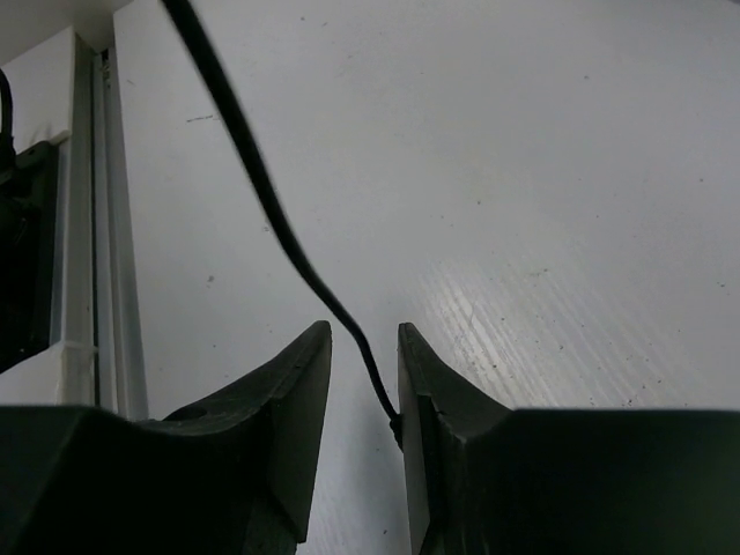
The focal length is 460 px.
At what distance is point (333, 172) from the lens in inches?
9.69

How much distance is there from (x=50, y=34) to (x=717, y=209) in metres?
0.593

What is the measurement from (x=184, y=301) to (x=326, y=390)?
13.6 cm

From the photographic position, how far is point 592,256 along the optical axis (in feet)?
0.582

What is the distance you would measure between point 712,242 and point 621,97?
84 mm

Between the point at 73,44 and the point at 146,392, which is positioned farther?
the point at 73,44

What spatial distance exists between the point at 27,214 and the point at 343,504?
287mm

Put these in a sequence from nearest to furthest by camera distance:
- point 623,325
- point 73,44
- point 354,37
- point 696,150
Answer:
point 623,325 < point 696,150 < point 354,37 < point 73,44

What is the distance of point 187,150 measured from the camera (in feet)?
0.990

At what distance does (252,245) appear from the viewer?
23.9 cm

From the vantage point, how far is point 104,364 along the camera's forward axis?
0.249m

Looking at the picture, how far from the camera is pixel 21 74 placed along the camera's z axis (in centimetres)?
44.1

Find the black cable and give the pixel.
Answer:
(266, 197)

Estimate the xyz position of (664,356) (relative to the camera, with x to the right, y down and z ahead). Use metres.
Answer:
(0.096, 0.028, 0.152)

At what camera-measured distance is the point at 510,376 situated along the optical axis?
16.5 cm

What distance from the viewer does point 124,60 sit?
40.2 centimetres

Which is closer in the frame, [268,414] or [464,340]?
[268,414]

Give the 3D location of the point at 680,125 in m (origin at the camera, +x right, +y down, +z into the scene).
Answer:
(0.129, -0.064, 0.192)
